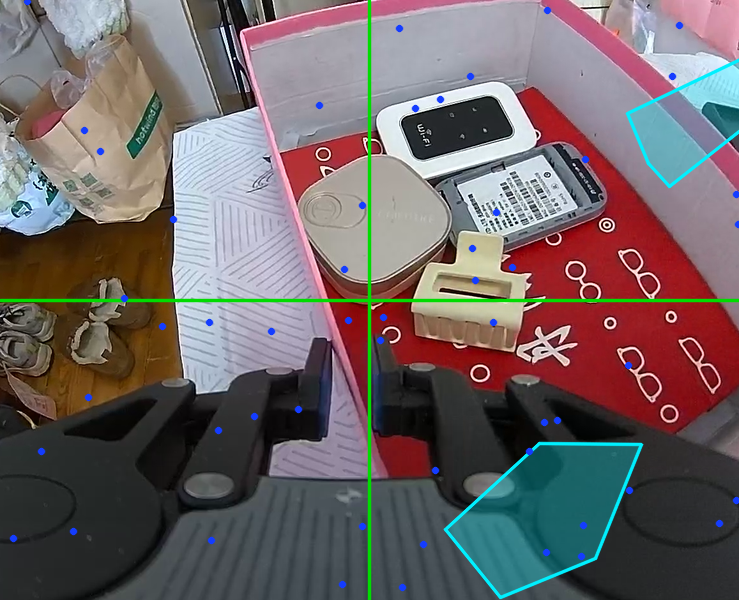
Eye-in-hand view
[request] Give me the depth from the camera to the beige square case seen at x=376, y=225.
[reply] 25.0 cm
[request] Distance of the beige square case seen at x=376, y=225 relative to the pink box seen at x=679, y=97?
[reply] 18.0 cm
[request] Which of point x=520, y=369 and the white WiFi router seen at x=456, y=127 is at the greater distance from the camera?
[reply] The white WiFi router seen at x=456, y=127
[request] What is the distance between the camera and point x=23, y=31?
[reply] 78.4 cm
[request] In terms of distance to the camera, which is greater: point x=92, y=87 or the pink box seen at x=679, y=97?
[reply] Point x=92, y=87
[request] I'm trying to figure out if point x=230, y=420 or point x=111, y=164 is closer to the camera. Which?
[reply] Point x=230, y=420
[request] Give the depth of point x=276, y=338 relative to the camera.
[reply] 23.5 cm
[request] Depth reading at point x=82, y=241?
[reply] 111.1 cm
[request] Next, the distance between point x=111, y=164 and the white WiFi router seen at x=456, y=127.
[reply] 79.0 cm
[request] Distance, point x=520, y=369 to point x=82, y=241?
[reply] 123.2 cm
